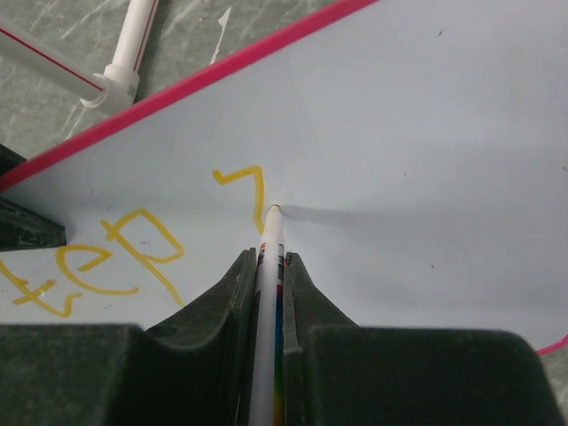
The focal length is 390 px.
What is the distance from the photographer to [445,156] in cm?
17.4

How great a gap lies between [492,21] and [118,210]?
176mm

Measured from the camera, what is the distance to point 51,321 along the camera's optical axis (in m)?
0.217

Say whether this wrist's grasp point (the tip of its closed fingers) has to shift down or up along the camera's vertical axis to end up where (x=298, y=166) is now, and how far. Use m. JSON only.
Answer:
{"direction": "up", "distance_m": 0.039}

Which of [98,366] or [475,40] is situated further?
[475,40]

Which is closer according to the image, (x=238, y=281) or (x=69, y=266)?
(x=238, y=281)

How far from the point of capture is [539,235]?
0.200 metres

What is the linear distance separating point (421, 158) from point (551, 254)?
3.98 inches

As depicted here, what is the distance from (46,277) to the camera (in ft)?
0.655

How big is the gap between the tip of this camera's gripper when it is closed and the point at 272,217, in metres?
0.029

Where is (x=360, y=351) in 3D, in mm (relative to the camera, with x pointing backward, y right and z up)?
(-33, 7, -12)

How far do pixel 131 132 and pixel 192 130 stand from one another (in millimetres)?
25

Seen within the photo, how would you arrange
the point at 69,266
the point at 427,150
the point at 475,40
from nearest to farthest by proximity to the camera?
1. the point at 475,40
2. the point at 427,150
3. the point at 69,266

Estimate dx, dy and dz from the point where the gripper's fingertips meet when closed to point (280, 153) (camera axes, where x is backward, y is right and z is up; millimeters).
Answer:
(-21, 3, 44)

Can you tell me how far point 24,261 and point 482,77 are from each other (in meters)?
0.229

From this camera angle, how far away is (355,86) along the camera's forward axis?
15.5 centimetres

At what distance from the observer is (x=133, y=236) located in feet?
0.619

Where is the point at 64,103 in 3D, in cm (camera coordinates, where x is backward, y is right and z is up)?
(-42.5, -24.4, 12.2)

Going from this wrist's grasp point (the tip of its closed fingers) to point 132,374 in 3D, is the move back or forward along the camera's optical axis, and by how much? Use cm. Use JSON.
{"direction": "back", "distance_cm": 11.7}

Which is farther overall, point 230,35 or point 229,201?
point 230,35

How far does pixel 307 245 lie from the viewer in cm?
19.7

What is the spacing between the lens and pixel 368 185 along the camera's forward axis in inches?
7.06

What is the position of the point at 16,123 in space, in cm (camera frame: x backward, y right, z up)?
(-43.7, -30.6, 10.2)

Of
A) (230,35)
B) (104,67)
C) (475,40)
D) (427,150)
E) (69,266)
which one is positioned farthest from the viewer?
(104,67)

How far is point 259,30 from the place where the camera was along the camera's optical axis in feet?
1.251

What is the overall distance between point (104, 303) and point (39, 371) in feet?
0.660

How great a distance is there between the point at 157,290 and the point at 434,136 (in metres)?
0.160
